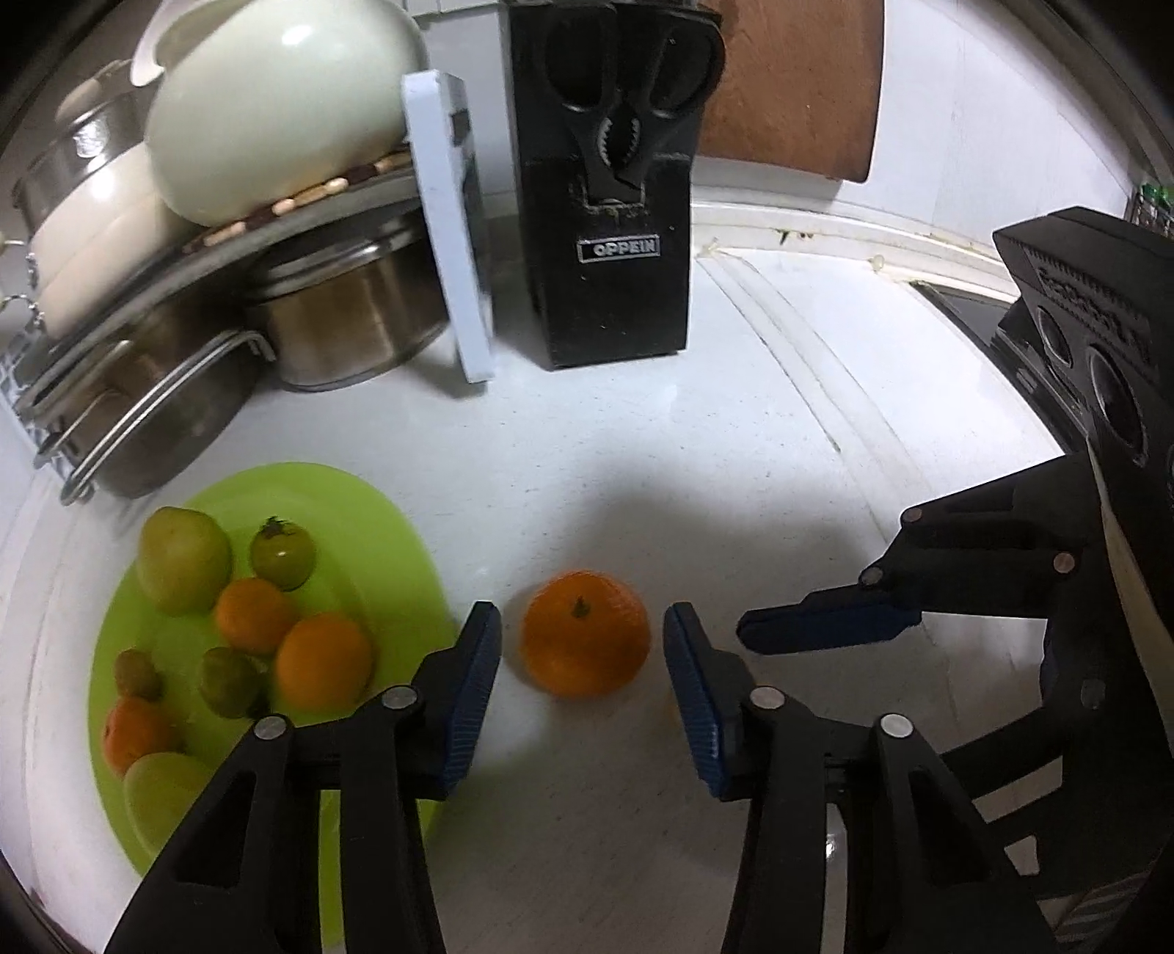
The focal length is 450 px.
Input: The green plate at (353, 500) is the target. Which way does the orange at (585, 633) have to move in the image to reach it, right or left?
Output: Left.
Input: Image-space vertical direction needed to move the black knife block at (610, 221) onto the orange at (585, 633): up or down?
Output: Down.
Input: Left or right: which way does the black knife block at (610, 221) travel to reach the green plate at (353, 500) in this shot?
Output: Left.
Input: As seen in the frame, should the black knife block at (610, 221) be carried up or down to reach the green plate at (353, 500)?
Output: Down.
